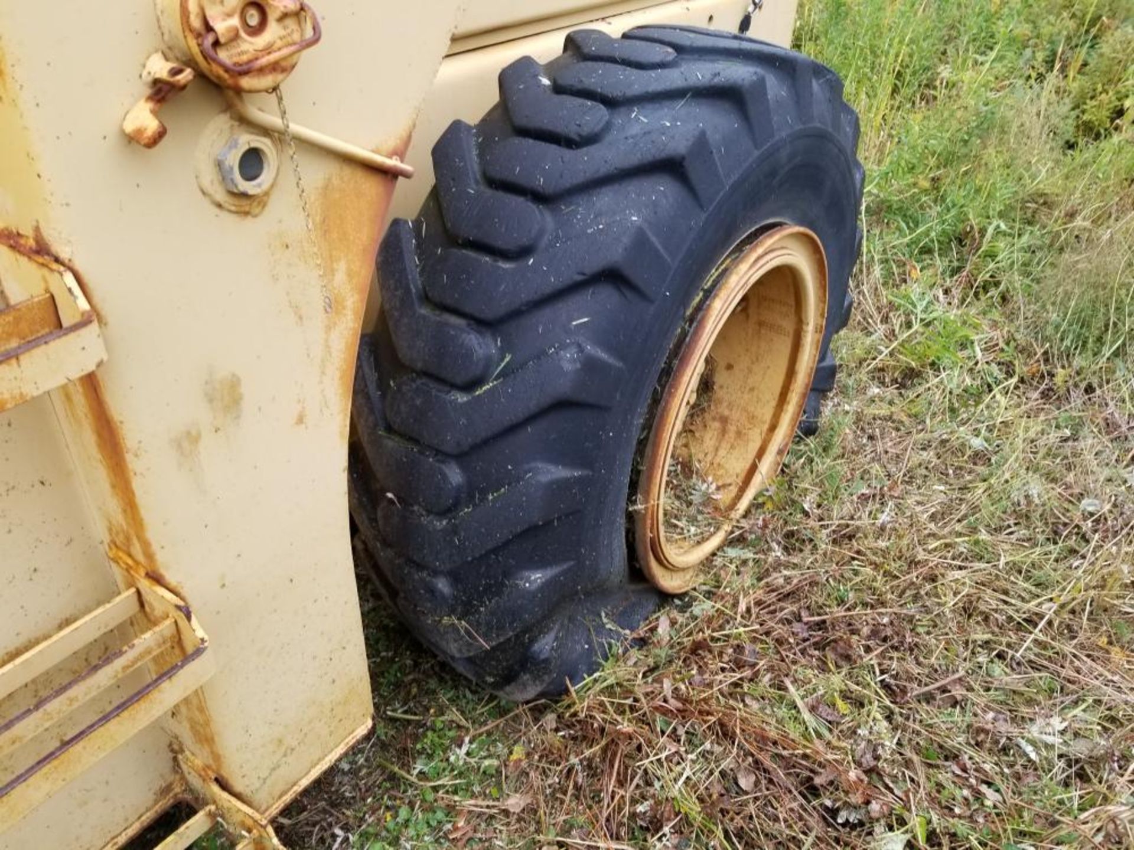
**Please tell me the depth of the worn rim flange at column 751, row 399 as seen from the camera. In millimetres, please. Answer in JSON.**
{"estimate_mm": 2836}

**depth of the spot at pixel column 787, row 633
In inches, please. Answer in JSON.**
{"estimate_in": 102.7}

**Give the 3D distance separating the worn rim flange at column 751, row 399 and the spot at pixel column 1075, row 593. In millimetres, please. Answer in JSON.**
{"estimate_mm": 723}

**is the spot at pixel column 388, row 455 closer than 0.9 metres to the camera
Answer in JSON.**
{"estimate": false}

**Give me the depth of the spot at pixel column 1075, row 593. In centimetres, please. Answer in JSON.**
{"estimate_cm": 277.8}

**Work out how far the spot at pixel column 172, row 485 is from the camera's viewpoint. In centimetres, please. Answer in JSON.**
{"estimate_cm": 163.4}

